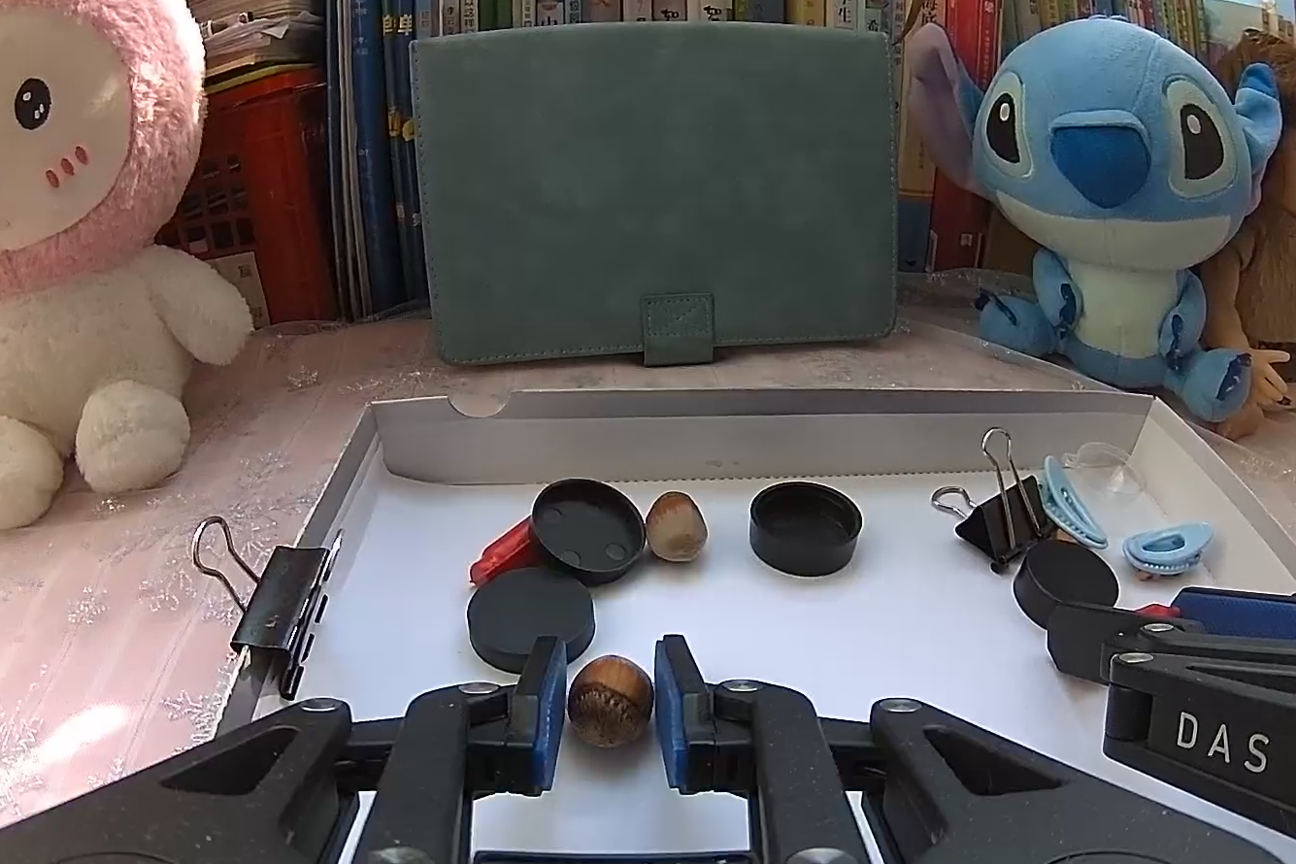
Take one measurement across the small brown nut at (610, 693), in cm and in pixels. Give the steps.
Actual span ≈ 2.1 cm
Opposite edges: (610, 655), (610, 747)
Span in pixels = 747 - 655 = 92 px
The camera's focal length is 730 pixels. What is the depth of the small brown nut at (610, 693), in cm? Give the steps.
Depth = focal length × actual span / span in pixels = 730 × 2.1 / 92 = 16.7 cm
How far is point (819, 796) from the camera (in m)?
0.072
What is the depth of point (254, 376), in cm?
31.8
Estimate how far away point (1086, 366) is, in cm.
31.6
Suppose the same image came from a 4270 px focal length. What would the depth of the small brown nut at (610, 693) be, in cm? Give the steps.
Depth = focal length × actual span / span in pixels = 4270 × 2.1 / 92 = 97.5 cm
